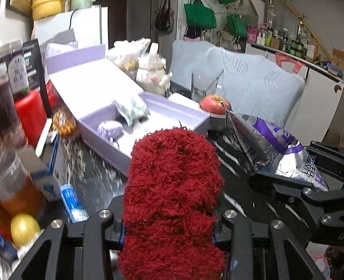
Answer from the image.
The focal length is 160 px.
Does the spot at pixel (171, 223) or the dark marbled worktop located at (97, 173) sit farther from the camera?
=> Looks like the dark marbled worktop located at (97, 173).
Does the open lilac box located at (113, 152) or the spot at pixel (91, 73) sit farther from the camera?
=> Looks like the spot at pixel (91, 73).
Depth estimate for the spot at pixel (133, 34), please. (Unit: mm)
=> Approximately 3084 mm.
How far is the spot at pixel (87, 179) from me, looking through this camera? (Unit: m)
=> Roughly 0.271 m.
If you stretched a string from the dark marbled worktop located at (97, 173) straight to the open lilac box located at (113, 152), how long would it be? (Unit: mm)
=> 59 mm or so.
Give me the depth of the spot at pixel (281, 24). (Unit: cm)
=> Around 125.5 cm.
